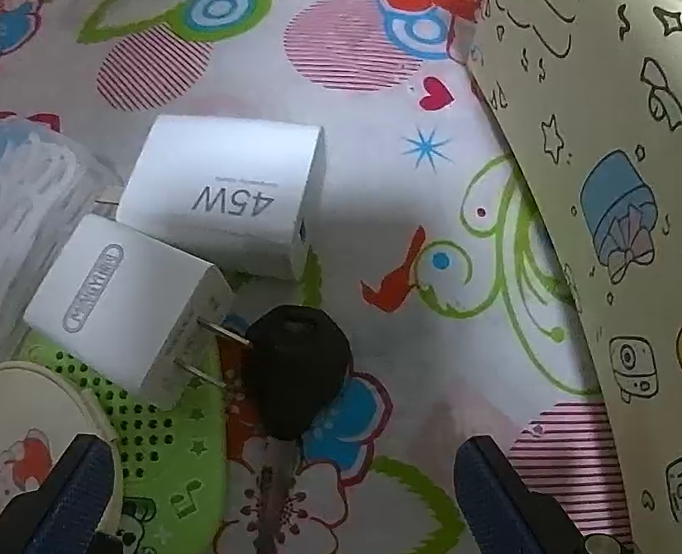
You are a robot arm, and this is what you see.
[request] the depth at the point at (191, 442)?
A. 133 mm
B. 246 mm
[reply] A
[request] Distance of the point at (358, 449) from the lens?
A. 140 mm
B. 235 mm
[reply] A
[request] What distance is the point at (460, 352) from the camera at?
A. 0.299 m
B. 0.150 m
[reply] B
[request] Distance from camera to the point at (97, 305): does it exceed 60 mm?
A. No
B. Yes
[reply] B
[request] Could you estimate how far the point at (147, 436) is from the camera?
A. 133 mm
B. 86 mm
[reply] A
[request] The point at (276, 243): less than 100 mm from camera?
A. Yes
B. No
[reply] B
